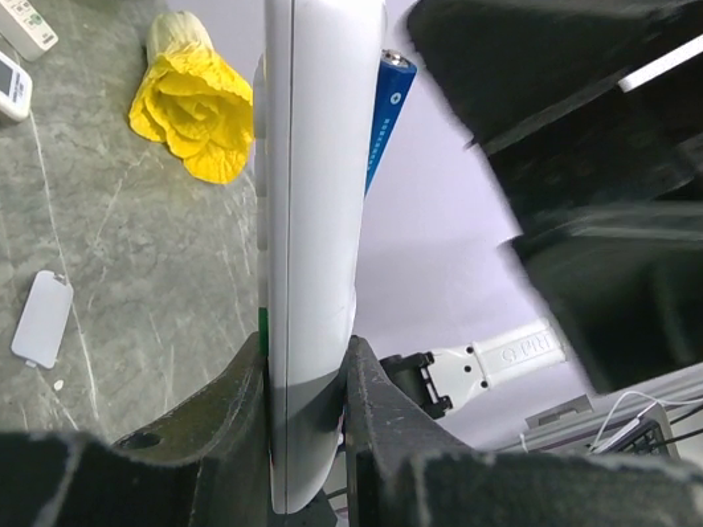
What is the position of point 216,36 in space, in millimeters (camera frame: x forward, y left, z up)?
(803, 208, 349)

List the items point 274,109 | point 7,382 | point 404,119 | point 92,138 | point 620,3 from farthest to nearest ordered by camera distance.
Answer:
point 404,119 > point 92,138 > point 7,382 > point 620,3 > point 274,109

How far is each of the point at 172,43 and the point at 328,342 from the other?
22.13 inches

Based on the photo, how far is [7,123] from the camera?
1.157ft

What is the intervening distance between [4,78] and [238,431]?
0.365 m

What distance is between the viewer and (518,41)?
5.30 inches

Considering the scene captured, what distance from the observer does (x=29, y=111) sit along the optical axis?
1.248ft

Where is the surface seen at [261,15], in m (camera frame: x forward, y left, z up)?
(0.787, 0.136, 0.373)

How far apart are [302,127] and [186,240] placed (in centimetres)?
45.7

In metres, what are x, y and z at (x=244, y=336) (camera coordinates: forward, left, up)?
(0.530, 0.111, -0.076)

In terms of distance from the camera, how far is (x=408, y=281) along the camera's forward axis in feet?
2.689

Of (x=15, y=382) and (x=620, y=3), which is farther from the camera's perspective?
(x=15, y=382)

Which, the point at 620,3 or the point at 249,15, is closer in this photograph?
the point at 620,3

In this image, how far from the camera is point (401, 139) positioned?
0.784m

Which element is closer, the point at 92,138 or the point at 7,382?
the point at 7,382

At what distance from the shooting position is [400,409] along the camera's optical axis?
0.092 m

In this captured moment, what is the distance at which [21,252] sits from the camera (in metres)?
0.315

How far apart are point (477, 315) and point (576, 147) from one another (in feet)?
2.176

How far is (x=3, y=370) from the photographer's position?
268 mm

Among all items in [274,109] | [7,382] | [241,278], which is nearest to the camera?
[274,109]

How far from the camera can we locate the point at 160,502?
0.043 metres

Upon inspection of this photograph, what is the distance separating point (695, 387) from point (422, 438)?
2.793 ft

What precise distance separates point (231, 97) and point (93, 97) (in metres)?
0.130
